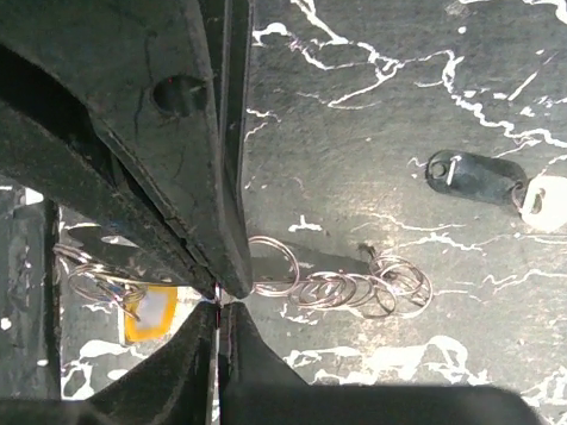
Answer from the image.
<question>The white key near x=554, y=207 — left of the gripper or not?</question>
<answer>no</answer>
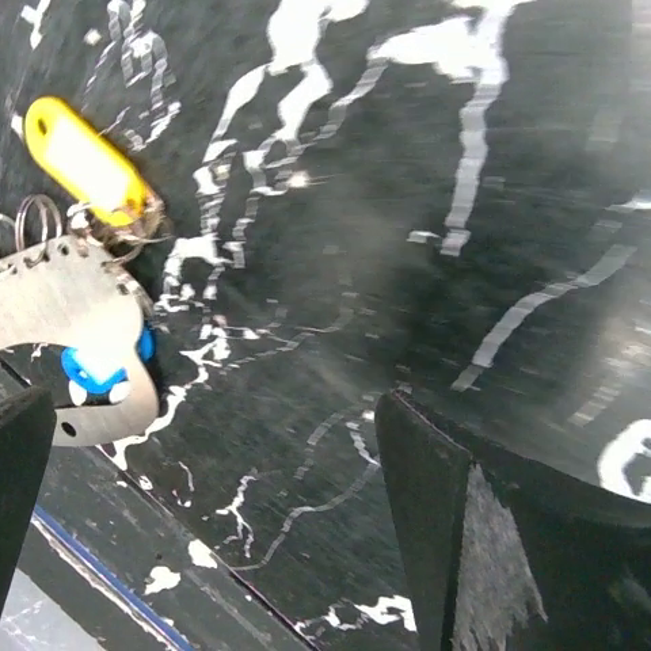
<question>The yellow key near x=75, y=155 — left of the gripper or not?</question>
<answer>yes</answer>
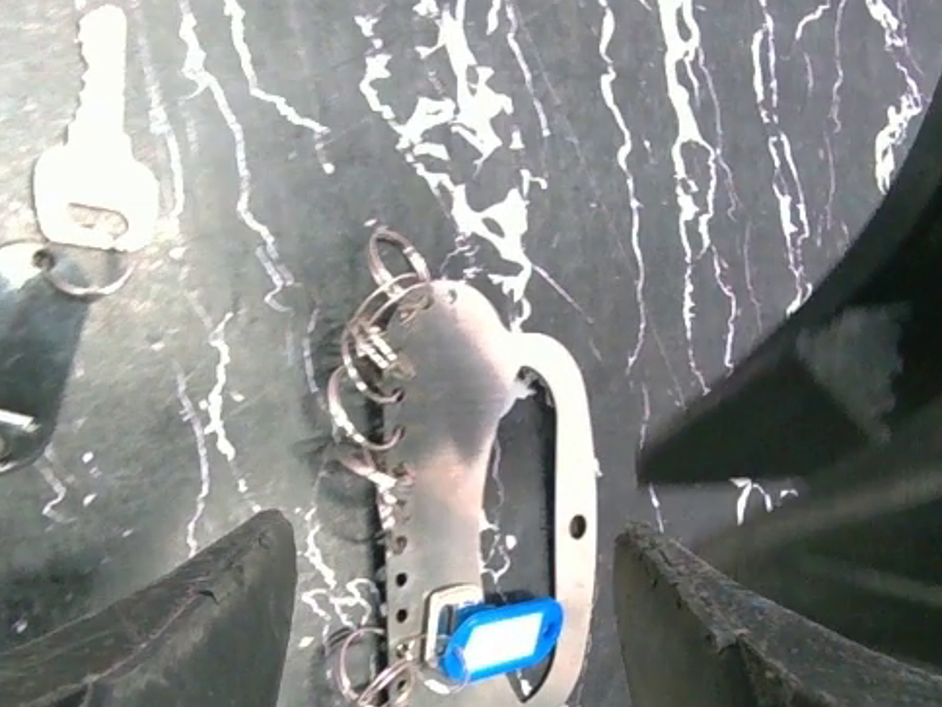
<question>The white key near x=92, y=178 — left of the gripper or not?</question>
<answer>yes</answer>
